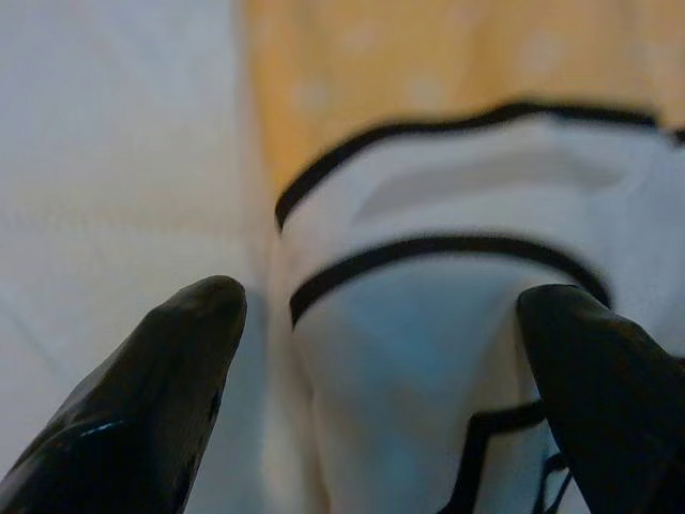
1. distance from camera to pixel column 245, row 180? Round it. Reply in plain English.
About 11 cm.
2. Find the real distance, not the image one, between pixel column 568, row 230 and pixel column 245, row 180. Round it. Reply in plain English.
It's about 8 cm.
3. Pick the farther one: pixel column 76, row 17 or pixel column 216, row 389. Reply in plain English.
Farther: pixel column 76, row 17
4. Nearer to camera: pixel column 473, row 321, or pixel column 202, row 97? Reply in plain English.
That's pixel column 473, row 321.
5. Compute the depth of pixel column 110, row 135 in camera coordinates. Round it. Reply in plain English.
12 cm.
